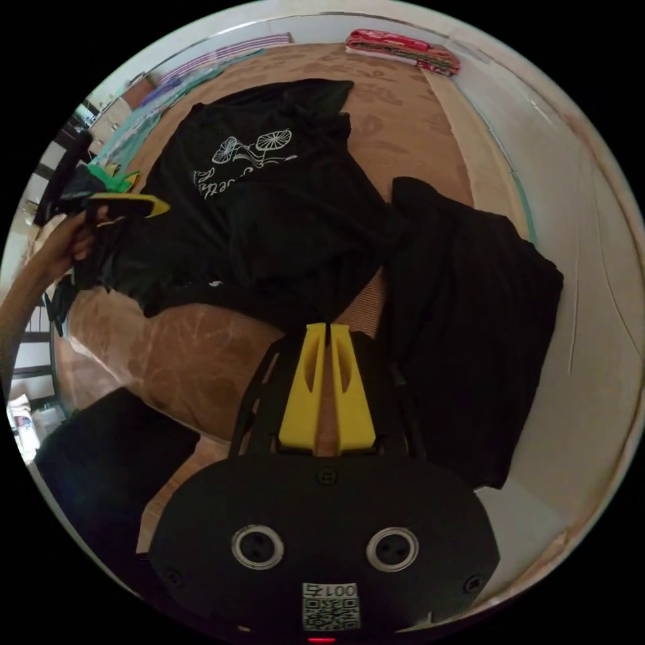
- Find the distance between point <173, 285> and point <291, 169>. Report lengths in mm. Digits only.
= 337
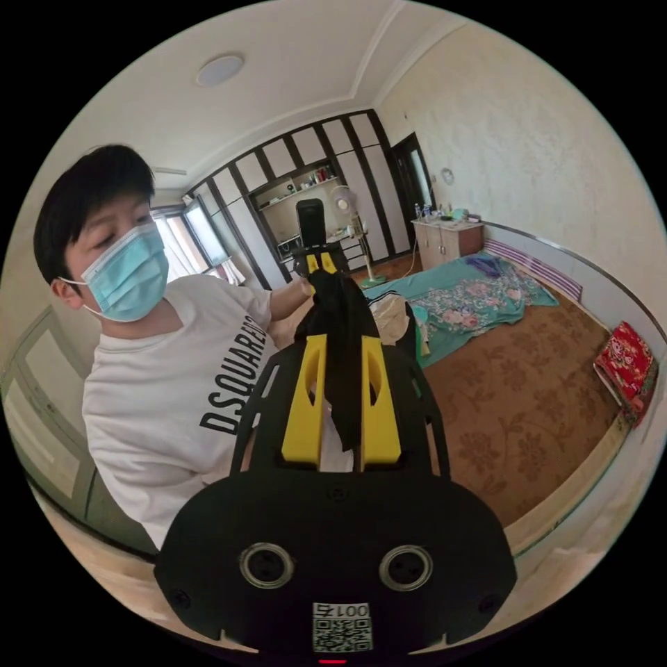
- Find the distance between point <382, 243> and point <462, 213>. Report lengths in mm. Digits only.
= 3404
